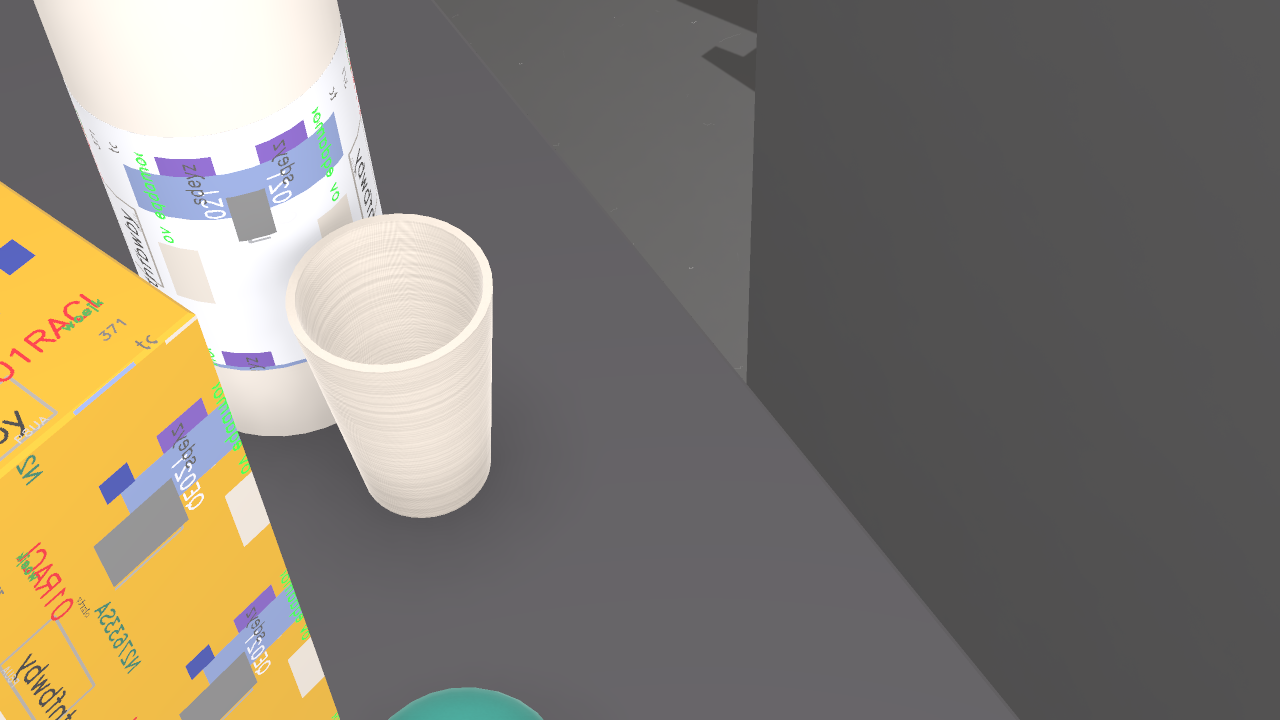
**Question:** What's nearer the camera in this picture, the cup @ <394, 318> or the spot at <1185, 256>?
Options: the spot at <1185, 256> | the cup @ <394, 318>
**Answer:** the cup @ <394, 318>

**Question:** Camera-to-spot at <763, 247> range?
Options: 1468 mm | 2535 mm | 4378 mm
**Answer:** 1468 mm

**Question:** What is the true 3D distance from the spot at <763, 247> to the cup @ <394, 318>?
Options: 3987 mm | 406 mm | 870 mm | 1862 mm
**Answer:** 870 mm

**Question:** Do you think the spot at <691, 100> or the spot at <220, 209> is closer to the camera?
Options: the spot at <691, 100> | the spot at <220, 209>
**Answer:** the spot at <220, 209>

